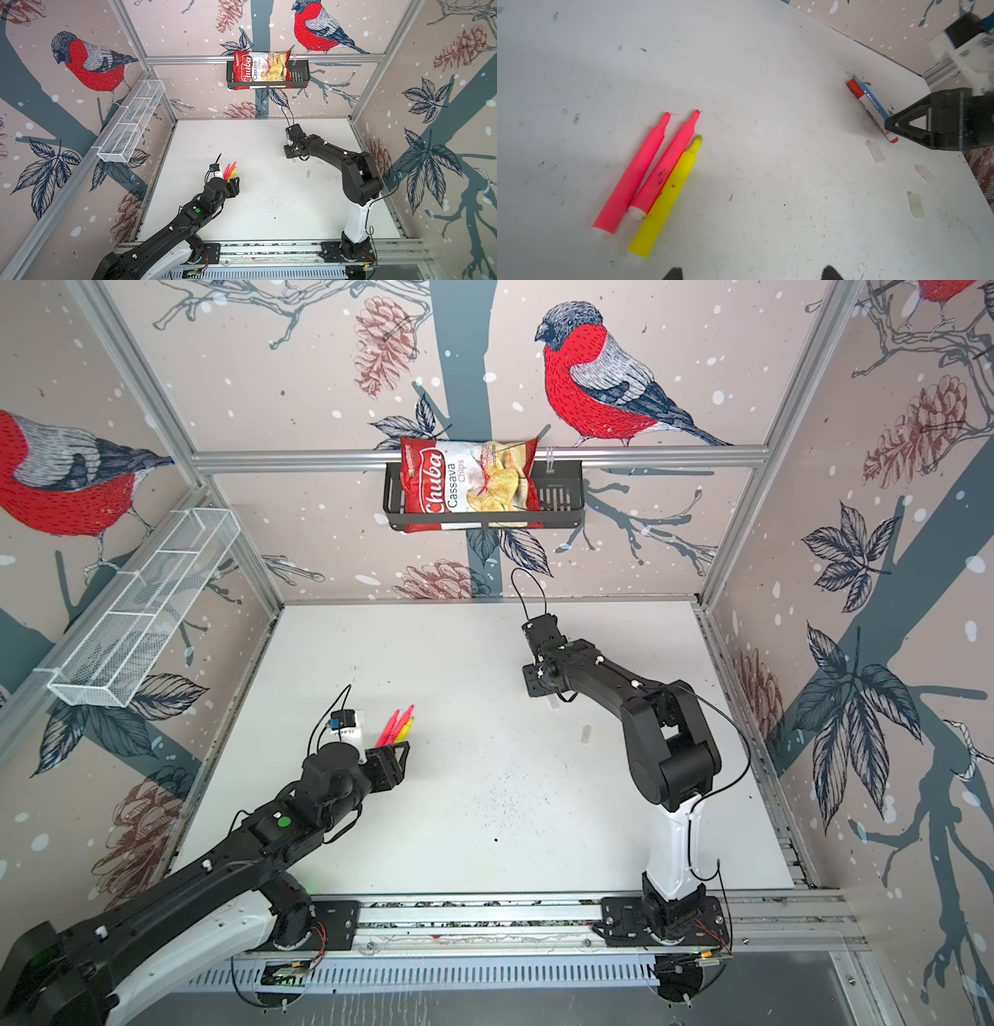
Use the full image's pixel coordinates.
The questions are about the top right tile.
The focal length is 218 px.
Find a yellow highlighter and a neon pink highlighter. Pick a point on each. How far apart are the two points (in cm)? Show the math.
Yellow highlighter: pixel (665, 197), depth: about 18.8 cm
Neon pink highlighter: pixel (633, 177), depth: about 18.3 cm
Gap in the image plane: about 3.0 cm
Depth gap = 18.8 - 18.3 = 0.5 cm
Straight-line distance = sqrt(gap in the image plane^2 + depth gap^2) = sqrt(3.0^2 + 0.5^2) = 3.0 cm
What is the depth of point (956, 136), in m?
0.242
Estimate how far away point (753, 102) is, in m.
0.306
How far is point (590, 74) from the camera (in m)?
0.216
